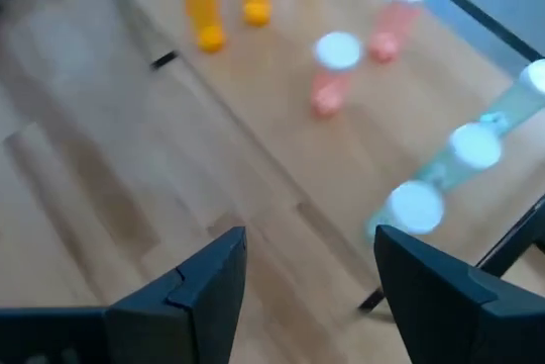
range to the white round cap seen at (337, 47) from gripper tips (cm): 13
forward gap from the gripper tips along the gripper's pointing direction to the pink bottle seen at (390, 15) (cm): 16
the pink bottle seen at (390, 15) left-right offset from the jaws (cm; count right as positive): 6
